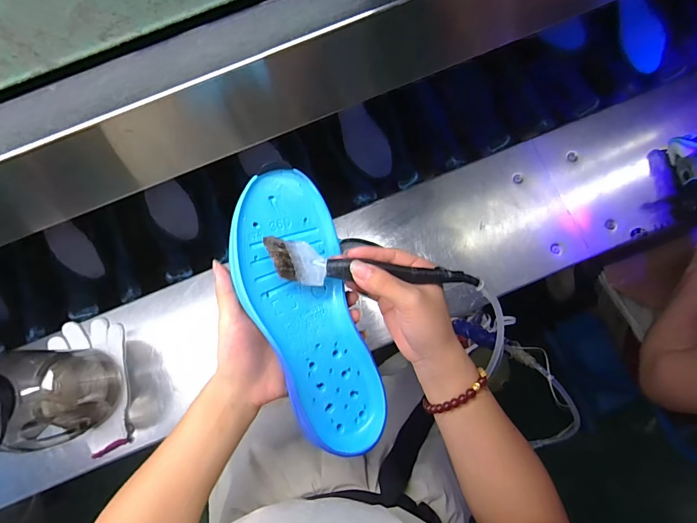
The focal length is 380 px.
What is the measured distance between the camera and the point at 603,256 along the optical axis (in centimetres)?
80.2

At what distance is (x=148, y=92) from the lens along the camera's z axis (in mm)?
277

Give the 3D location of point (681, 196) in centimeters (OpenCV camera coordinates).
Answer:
(60.5, -11.9, 66.7)

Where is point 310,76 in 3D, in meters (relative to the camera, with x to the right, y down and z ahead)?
(-0.062, -0.311, 0.656)

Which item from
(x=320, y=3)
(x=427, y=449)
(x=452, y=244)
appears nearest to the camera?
(x=320, y=3)

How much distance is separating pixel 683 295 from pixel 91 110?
0.934 m

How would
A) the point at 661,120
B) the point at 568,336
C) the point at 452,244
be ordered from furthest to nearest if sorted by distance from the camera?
the point at 568,336 > the point at 661,120 > the point at 452,244

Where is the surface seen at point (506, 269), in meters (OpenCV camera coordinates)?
(0.279, 0.014, 0.660)

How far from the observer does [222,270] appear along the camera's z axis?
32.6 centimetres

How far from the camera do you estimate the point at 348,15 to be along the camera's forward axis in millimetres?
275

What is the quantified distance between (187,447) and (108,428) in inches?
16.53

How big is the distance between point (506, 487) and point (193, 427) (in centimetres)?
26.8

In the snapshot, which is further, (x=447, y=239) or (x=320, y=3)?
(x=447, y=239)

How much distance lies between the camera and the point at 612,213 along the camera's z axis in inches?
27.38

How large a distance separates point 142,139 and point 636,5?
1.039 meters

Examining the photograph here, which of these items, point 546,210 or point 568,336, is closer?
point 546,210

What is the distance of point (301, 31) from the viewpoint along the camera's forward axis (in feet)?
0.903

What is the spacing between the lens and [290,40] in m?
0.276

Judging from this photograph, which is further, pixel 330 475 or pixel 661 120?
pixel 661 120

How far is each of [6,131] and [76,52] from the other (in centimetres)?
7.5

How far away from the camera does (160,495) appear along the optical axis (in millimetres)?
306

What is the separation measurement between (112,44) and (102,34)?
1.1 cm

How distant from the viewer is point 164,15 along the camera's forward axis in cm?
29.5
